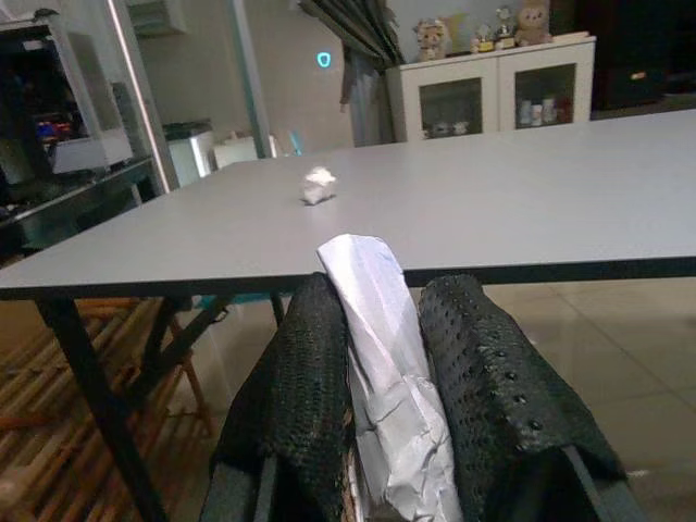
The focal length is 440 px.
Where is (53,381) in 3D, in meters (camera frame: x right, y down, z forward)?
(-0.499, 0.199, 0.736)

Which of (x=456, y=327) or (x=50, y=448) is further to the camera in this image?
(x=50, y=448)

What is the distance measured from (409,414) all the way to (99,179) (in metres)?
1.378

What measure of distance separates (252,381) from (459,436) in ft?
0.103

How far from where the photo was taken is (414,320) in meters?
0.093

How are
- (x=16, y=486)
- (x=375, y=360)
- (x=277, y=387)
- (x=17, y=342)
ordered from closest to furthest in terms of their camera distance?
(x=277, y=387) < (x=375, y=360) < (x=16, y=486) < (x=17, y=342)

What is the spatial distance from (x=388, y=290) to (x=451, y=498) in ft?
0.136

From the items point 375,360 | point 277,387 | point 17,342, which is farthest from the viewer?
point 17,342

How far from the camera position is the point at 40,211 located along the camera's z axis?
95.2 cm

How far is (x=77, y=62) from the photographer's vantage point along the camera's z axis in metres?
1.221

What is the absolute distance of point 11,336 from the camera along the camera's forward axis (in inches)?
33.68

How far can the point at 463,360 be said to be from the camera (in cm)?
6.8

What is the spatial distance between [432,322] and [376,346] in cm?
1.3

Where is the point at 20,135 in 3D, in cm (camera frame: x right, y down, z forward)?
(-73.4, -28.2, 96.9)

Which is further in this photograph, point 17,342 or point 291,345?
point 17,342

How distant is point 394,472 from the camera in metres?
0.067

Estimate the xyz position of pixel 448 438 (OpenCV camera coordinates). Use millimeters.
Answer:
(15, 27, 69)

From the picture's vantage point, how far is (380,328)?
84 mm

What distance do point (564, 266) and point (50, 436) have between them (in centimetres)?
70.0

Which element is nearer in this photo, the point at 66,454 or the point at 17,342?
the point at 66,454

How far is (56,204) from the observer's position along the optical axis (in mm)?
1003

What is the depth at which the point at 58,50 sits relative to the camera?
1.183 meters

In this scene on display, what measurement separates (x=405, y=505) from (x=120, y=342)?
0.883m
